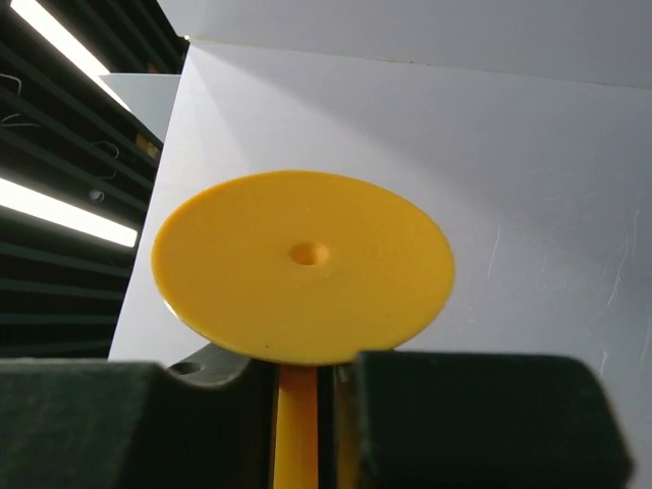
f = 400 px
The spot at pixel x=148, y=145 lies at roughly 258.9 cm from the camera.
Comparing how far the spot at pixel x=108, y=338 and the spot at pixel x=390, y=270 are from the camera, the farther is the spot at pixel x=108, y=338.
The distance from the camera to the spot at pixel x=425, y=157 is 69.0 cm.
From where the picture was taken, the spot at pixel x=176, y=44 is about 266.9 cm away.
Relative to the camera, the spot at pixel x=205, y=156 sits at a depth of 72.9 cm.
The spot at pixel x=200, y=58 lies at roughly 76.1 cm from the camera.
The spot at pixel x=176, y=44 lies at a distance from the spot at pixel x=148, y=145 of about 72.2 cm.
